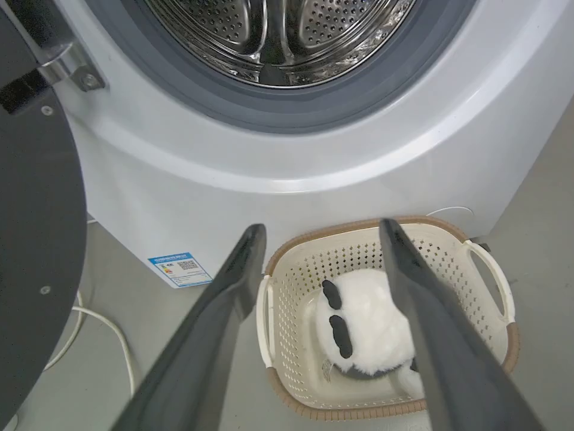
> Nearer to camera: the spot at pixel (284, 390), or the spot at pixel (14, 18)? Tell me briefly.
Should be the spot at pixel (14, 18).
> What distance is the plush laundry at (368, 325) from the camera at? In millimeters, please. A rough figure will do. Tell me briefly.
About 372mm from the camera.
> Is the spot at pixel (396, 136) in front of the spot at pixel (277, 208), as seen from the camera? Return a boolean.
True
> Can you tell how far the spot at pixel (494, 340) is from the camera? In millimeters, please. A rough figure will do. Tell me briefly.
Roughly 325mm.
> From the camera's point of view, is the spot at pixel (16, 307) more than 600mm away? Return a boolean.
False
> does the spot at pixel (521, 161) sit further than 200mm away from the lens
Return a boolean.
True
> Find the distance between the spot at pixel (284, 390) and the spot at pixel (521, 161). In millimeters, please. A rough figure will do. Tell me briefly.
It's about 423mm.
